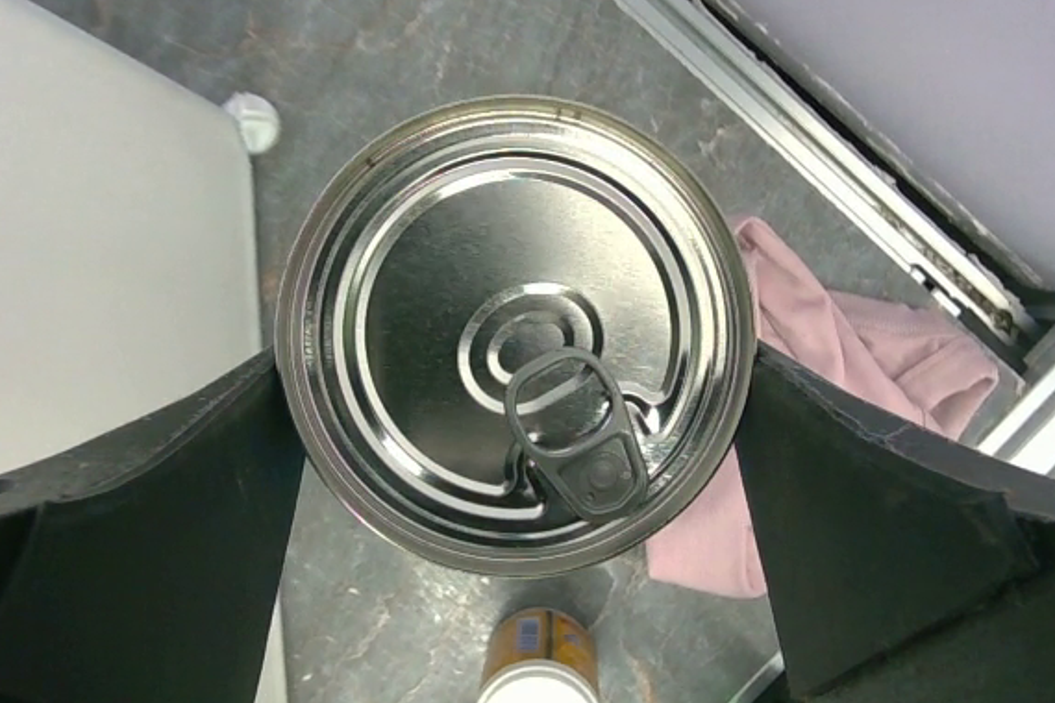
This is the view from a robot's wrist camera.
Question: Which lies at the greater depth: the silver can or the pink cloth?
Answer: The pink cloth.

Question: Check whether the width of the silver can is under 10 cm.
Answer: Yes.

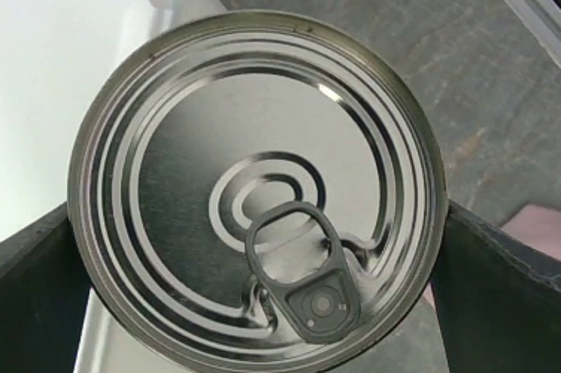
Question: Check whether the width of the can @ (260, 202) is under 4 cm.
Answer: No.

